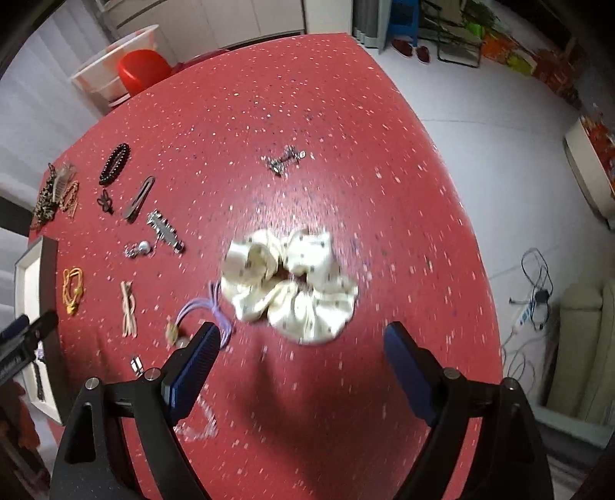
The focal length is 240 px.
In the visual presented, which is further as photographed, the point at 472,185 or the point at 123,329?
the point at 472,185

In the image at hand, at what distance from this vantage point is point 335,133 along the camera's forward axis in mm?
207

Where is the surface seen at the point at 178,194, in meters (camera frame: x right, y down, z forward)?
(-0.123, -0.069, 0.208)

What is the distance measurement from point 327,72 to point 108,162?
0.318m

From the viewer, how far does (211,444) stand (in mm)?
157

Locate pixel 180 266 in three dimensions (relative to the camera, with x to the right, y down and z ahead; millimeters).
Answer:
(-108, 3, 192)

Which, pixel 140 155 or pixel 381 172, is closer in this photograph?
pixel 381 172

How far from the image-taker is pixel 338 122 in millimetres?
210

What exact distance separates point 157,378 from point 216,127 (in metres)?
0.252

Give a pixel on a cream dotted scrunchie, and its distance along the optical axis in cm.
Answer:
(291,292), 15.7 cm

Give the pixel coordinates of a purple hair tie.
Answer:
[203,312]

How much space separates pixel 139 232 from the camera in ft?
0.670

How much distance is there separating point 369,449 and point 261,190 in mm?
244

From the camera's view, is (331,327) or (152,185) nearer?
(331,327)

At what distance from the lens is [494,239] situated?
704 mm

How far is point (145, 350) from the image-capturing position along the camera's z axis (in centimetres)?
17.9

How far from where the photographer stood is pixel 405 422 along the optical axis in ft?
0.492

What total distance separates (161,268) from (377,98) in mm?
294

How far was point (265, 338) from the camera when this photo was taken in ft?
0.572
